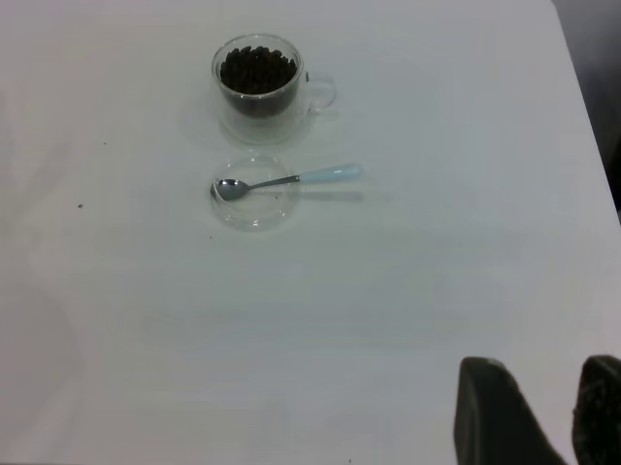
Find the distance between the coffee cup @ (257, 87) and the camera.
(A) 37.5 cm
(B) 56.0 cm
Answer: (B) 56.0 cm
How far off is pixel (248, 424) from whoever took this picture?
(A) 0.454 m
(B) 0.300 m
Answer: (A) 0.454 m
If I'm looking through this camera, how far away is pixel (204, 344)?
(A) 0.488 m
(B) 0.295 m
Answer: (A) 0.488 m
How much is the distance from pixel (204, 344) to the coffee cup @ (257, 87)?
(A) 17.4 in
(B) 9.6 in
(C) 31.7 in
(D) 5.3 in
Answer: (B) 9.6 in
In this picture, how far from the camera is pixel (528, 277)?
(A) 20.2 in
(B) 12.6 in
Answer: (A) 20.2 in
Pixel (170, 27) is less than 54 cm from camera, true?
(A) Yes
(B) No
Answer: (B) No
